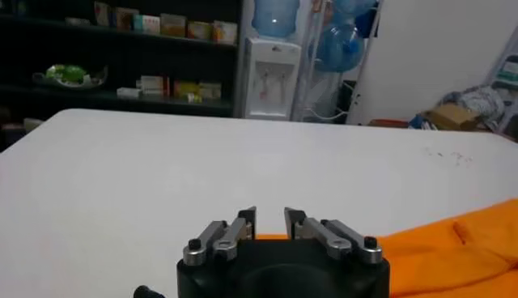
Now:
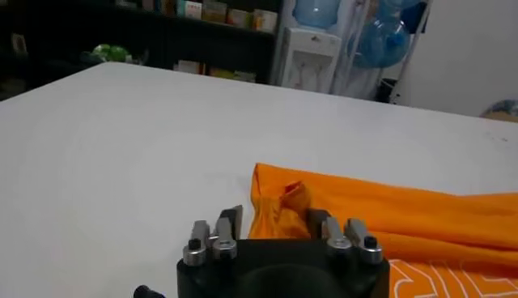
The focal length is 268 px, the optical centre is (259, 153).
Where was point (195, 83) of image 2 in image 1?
[156, 126]
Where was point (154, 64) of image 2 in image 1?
[116, 84]
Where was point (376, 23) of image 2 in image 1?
[333, 30]
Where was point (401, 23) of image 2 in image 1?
[355, 29]
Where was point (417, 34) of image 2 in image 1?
[370, 38]
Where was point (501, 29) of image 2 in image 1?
[443, 29]
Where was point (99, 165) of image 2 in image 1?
[66, 253]
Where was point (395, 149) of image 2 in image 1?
[345, 183]
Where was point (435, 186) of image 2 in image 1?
[376, 223]
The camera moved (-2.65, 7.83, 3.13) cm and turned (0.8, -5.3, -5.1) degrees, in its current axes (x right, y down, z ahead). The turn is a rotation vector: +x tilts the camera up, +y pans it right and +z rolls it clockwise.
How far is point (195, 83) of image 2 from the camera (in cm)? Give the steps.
In image 1: (156, 126)
Lens distortion: small
Corrected for the turn = (156, 126) rotated by (-0.8, 5.3, 5.1) degrees = (186, 123)
Parallax in y = 123 − 83 = 40 px
Pixels from centre = 123 − 153 = -30 px
Depth = (focal length × move down − pixels from centre × move ahead) ÷ parallax = (268 × 7.83 − (-30) × 3.13) ÷ 40 = (2098.44 − (-93.9)) ÷ 40 = 2192.34 ÷ 40 = 54.8 cm
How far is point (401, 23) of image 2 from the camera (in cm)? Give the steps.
In image 1: (355, 29)
Lens distortion: small
Corrected for the turn = (355, 29) rotated by (-0.8, 5.3, 5.1) degrees = (394, 39)
Parallax in y = 39 − 23 = 16 px
Pixels from centre = 39 − 153 = -114 px
Depth = (focal length × move down − pixels from centre × move ahead) ÷ parallax = (268 × 7.83 − (-114) × 3.13) ÷ 16 = (2098.44 − (-356.82)) ÷ 16 = 2455.26 ÷ 16 = 153.5 cm
